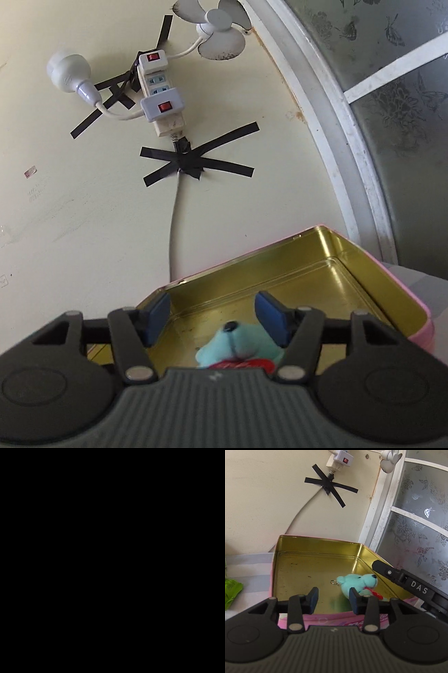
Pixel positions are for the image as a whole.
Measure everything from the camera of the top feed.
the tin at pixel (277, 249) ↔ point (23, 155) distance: 53.7 cm.
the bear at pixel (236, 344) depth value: 16.1 cm.
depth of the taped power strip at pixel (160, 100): 37.5 cm.
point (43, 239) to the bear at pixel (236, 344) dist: 45.9 cm.
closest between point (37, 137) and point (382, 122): Point (382, 122).
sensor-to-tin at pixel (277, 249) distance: 39.2 cm.
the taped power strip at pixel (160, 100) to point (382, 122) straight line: 36.6 cm.
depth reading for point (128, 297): 45.3 cm.
